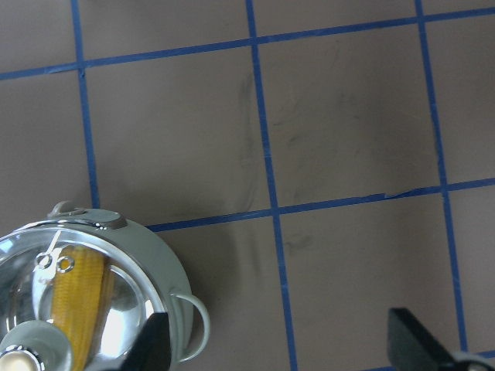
Measured against the claw, the corn at (78,294) lies left.
Relative to the jaws, the side-to-side position of the pot at (166,270) is 0.104 m left.
From where the picture was taken, the pot at (166,270) is about 0.395 m away.
Moving straight along its axis, the tool tip reaches the level of the corn at (78,294) after 0.231 m.
